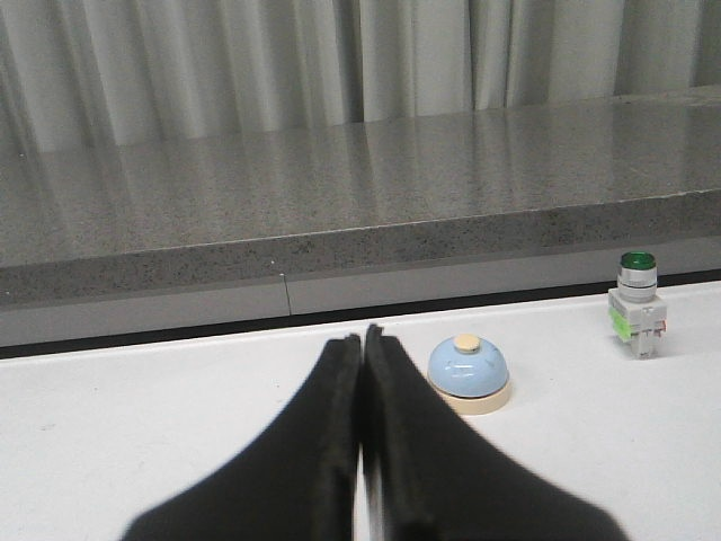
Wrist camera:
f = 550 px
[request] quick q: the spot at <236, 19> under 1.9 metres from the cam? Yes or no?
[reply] yes
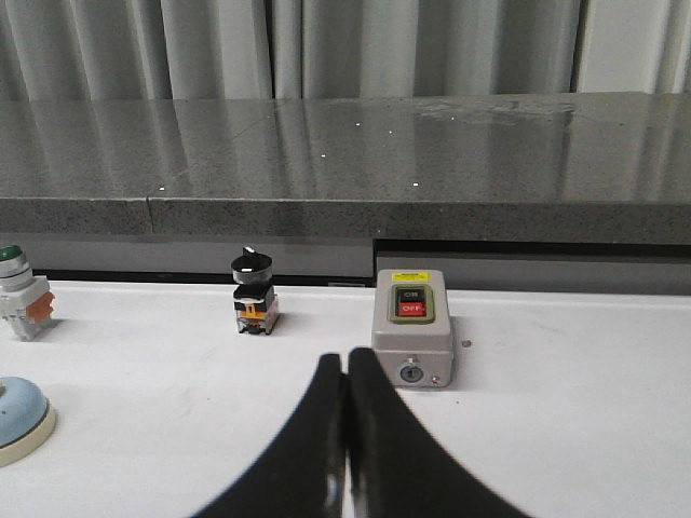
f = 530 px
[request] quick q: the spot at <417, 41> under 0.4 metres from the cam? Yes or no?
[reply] no
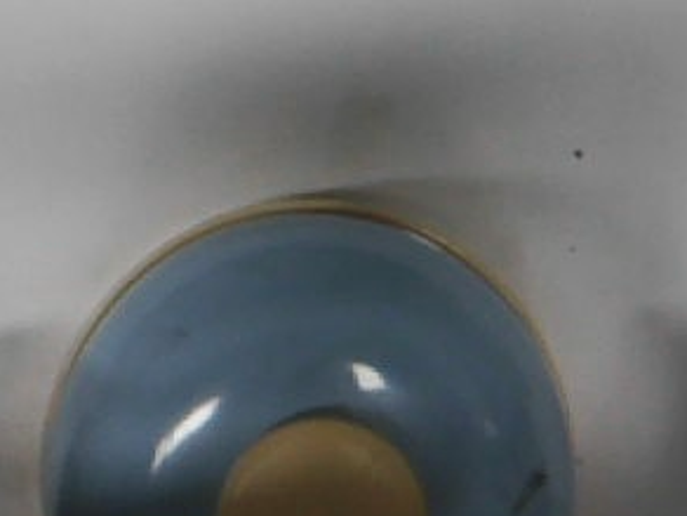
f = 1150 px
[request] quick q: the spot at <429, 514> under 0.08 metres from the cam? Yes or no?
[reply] no
